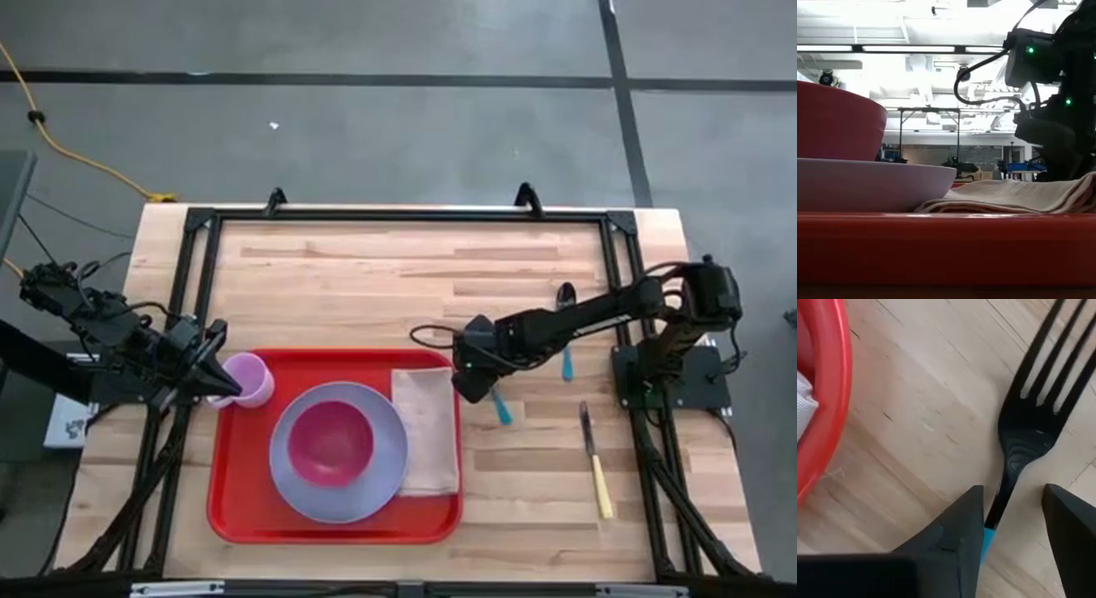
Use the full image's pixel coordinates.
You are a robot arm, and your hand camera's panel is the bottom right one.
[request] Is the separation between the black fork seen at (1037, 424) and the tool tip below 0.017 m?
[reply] no
